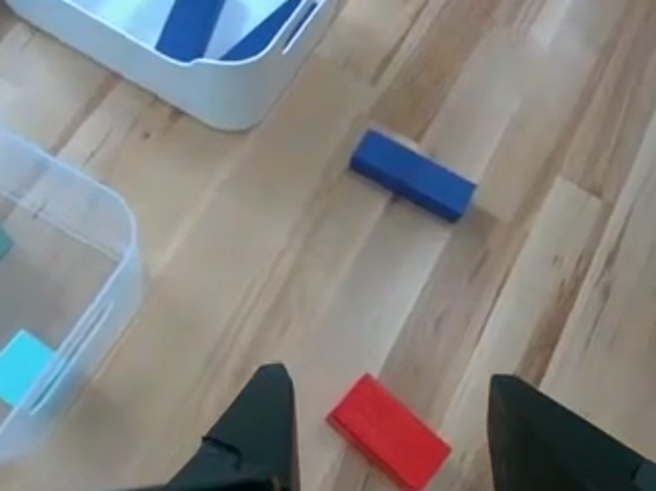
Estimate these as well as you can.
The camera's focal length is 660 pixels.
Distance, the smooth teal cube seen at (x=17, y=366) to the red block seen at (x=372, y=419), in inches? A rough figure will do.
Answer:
7
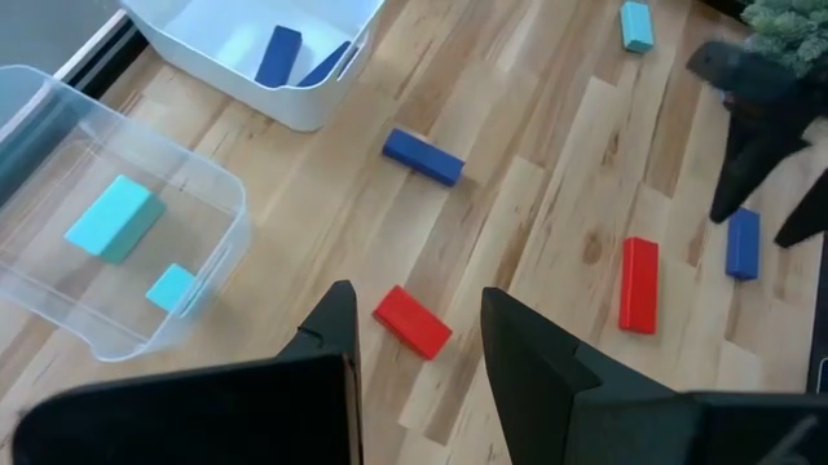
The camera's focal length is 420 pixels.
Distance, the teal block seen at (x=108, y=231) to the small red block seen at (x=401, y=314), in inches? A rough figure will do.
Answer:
9
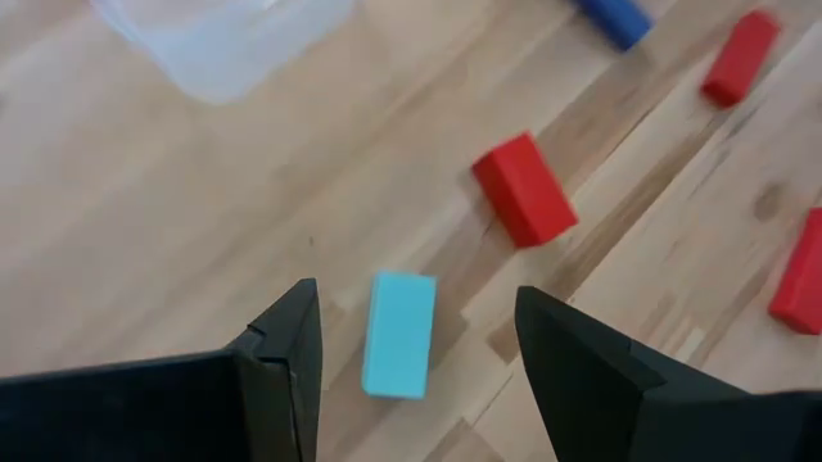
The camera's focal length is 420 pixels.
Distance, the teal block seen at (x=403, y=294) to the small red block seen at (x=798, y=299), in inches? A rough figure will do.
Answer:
11
